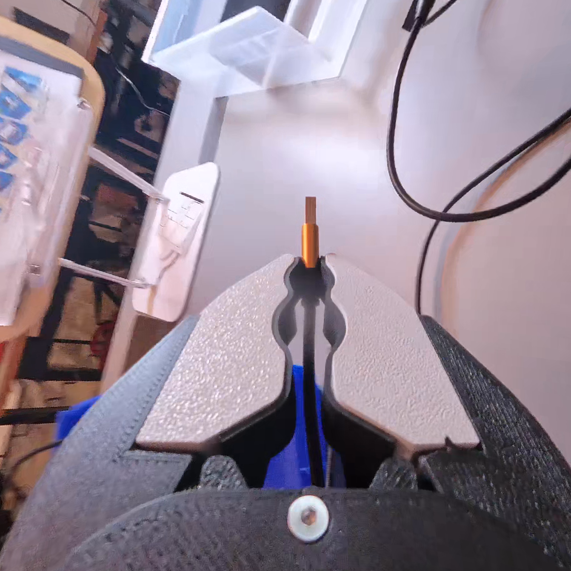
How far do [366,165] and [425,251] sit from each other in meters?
0.101

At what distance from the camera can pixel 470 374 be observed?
76mm

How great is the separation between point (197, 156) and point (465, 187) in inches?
16.50

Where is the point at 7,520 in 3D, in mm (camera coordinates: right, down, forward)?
(-1450, 1231, 1930)

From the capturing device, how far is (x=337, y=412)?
2.76 inches

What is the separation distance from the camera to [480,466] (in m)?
0.058

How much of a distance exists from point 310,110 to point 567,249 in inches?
10.89

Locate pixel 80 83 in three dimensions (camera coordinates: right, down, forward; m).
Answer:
(-0.230, -0.229, 0.405)

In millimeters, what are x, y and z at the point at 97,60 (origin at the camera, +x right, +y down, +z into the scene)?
(-941, -1144, 1800)

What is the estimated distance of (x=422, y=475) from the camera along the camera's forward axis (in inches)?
2.33

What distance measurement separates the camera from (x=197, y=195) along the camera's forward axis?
48.9 centimetres

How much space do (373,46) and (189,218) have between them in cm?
30.2

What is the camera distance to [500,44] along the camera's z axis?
0.736 ft

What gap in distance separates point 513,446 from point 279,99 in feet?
1.407

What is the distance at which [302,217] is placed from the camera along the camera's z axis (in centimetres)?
33.2

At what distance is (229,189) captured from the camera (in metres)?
0.441

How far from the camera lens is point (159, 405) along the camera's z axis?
0.238ft
